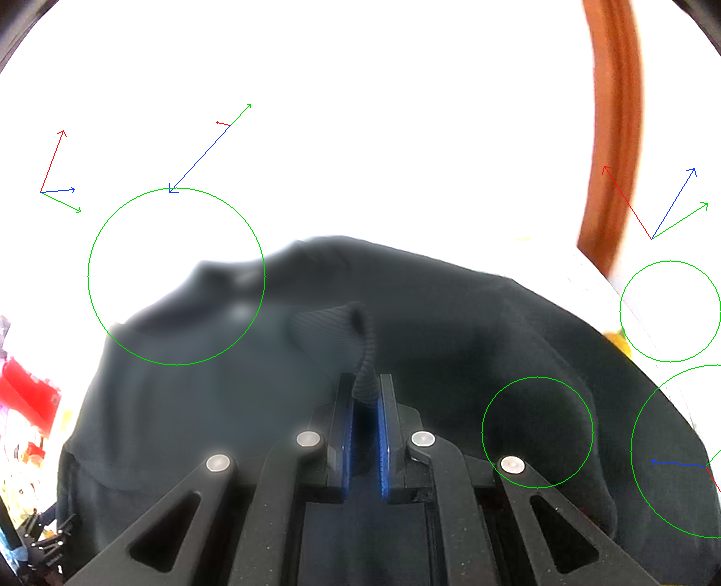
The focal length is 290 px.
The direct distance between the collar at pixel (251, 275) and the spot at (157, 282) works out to 0.226 metres.
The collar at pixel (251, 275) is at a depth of 0.378 metres.
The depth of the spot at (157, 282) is 0.436 metres.
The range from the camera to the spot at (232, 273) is 0.384 metres.
